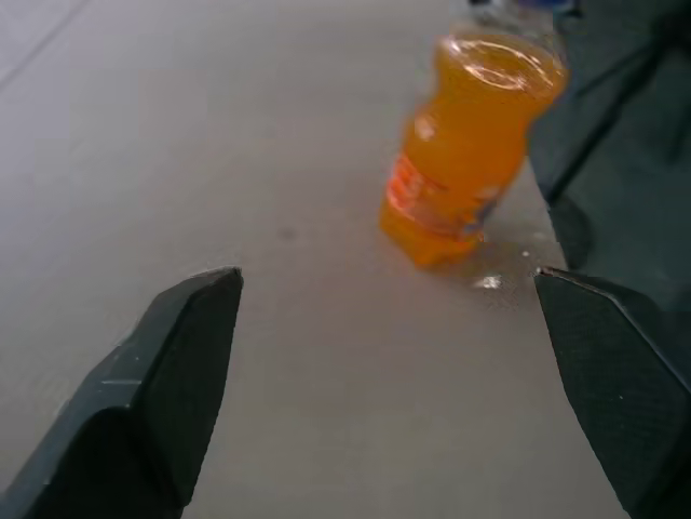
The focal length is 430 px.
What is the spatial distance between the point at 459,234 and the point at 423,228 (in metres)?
0.017

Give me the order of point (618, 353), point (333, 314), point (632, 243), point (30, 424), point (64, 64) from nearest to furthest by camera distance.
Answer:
point (618, 353), point (30, 424), point (333, 314), point (64, 64), point (632, 243)

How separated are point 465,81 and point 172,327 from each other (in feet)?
0.439

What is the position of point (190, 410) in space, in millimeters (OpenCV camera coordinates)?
(-25, 24, 69)

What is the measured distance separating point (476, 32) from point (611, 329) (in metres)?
0.136

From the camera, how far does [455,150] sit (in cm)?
16.6

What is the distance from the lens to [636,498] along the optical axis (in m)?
0.065

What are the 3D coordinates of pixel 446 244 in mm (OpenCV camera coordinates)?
(48, -8, 205)

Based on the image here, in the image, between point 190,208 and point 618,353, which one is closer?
point 618,353

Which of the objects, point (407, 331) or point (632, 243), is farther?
point (632, 243)

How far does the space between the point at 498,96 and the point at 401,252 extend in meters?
0.100

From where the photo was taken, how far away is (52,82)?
0.284m

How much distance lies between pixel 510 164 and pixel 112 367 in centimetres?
16.1

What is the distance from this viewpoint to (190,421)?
0.069 meters

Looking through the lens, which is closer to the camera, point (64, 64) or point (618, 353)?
point (618, 353)

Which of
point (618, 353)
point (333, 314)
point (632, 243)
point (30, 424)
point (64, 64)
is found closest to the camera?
point (618, 353)

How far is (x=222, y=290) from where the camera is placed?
3.40 inches

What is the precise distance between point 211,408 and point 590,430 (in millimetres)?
69

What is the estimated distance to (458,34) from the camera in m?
0.162

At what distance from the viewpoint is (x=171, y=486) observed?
0.210ft

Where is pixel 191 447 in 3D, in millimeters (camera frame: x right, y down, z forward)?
(-25, 30, 69)

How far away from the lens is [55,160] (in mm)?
239

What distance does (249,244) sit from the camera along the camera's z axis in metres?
0.221
